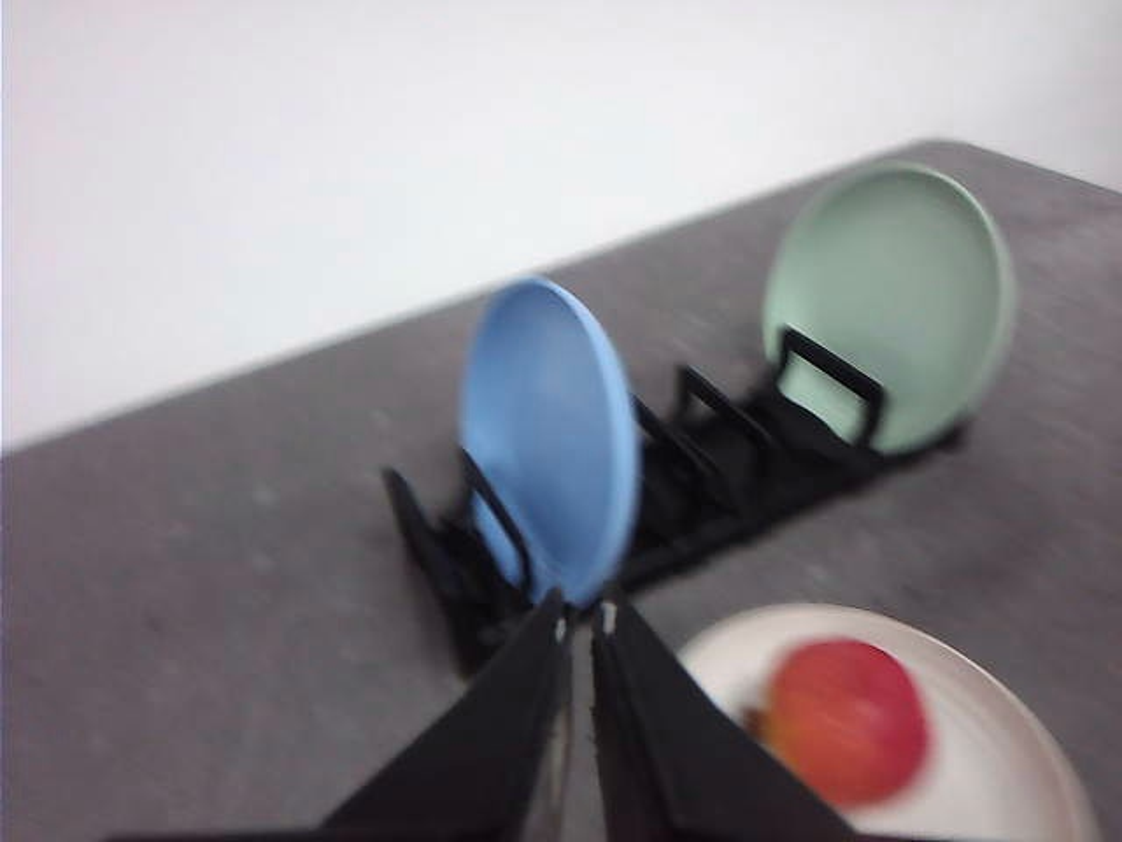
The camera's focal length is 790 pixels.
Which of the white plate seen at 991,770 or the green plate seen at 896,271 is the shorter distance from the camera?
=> The white plate
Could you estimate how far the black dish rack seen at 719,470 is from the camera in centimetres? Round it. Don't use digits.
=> Fifty-six centimetres
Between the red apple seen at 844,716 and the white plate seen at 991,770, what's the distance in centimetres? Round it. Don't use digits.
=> Ten centimetres
